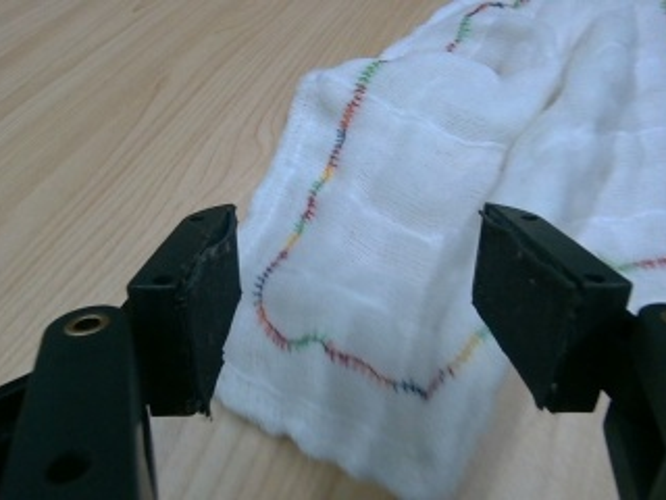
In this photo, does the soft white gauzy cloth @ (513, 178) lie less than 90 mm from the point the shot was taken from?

No.

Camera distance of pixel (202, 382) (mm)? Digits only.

81

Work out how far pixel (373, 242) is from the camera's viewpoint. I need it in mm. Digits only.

187

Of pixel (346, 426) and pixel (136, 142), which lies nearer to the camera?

pixel (346, 426)

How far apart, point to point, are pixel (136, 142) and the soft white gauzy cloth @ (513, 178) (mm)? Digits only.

181

